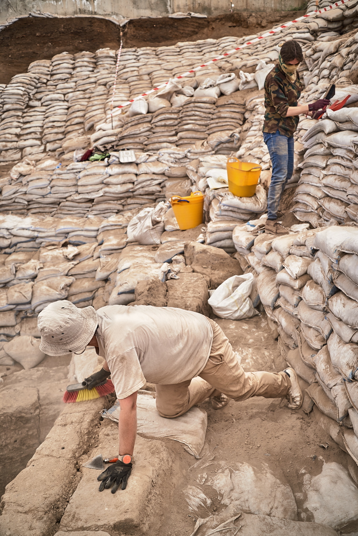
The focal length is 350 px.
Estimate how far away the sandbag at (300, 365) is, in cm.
222.7
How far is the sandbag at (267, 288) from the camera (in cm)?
280.9
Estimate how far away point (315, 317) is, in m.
2.102
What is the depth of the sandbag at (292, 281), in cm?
236.3
